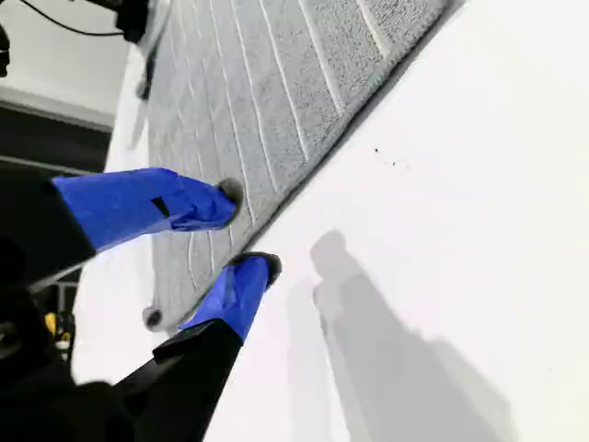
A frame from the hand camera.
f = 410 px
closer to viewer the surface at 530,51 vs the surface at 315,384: The surface at 530,51
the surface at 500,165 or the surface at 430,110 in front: The surface at 500,165
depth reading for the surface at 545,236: 0.10 meters
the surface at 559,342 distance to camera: 0.09 meters
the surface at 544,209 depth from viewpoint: 0.10 meters
